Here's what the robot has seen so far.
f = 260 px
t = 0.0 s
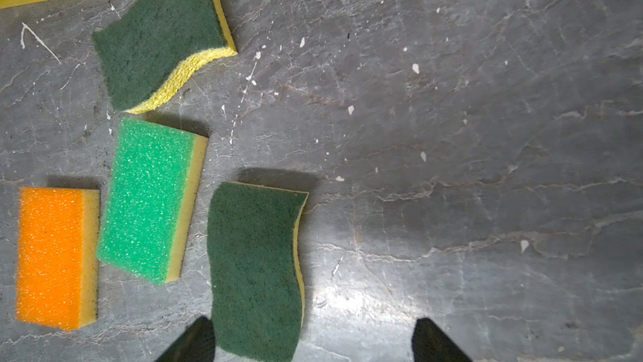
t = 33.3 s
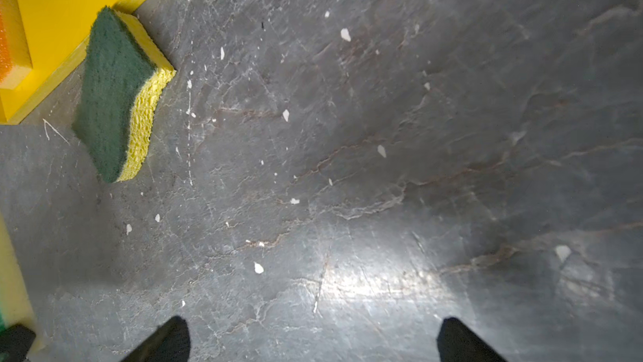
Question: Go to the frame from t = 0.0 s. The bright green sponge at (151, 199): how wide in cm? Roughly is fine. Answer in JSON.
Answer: {"answer_cm": 7}

